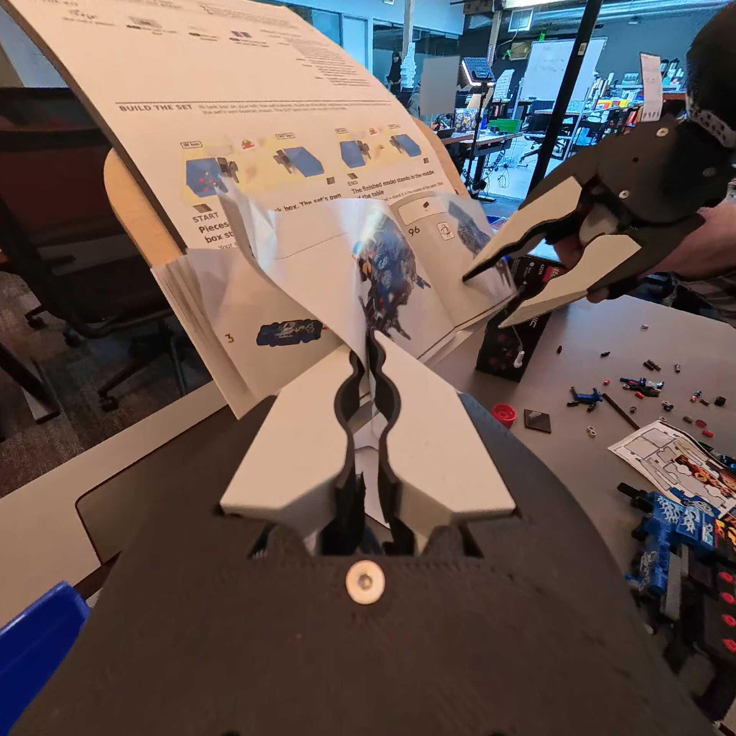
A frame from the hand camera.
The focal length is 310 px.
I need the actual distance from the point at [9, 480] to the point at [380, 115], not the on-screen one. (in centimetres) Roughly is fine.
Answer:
roughly 169 centimeters
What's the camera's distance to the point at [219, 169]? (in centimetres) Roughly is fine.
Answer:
roughly 21 centimeters
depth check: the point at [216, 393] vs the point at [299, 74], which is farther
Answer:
the point at [216, 393]
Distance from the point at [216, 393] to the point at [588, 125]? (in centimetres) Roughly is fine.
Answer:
roughly 618 centimeters
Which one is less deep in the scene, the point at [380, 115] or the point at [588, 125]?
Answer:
the point at [380, 115]
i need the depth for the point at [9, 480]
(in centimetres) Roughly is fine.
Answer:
roughly 113 centimeters
